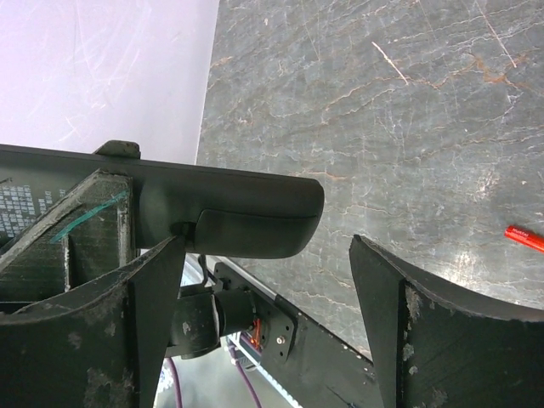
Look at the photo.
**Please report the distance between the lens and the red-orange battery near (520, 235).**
25.2 centimetres

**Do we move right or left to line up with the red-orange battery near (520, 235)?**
right

